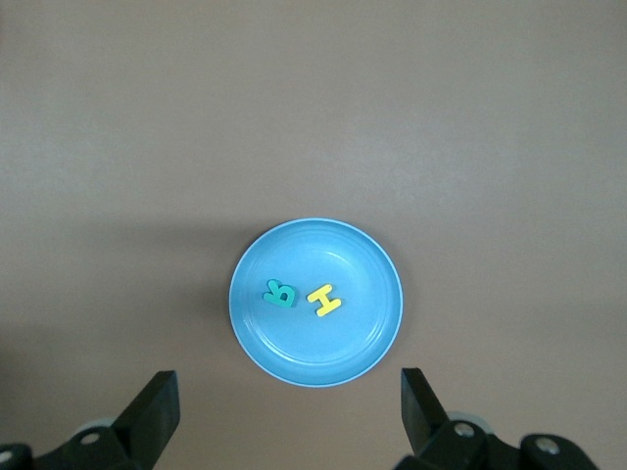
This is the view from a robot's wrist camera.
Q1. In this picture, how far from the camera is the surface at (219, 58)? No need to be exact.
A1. About 0.43 meters

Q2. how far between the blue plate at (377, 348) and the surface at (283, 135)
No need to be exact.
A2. About 0.27 meters

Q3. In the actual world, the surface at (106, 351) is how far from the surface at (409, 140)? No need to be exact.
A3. About 0.45 meters

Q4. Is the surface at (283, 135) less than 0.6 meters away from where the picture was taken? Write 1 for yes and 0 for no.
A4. 1

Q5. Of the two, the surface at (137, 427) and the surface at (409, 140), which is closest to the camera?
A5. The surface at (137, 427)

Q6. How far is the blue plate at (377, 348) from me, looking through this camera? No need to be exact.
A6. About 0.44 meters

